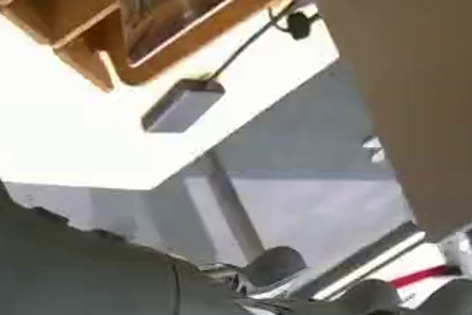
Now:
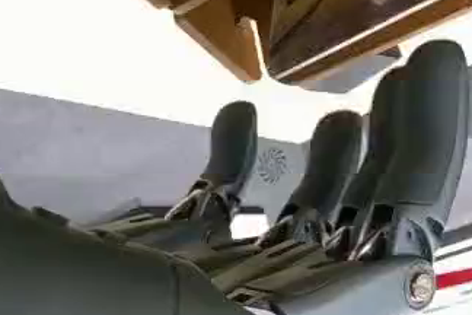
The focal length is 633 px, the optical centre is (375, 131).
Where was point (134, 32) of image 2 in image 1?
out of view
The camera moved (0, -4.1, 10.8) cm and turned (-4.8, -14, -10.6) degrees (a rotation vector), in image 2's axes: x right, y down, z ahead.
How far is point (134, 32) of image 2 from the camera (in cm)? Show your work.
Same point in image 1: out of view, so can't triangulate
Depth ≈ 39.5 cm
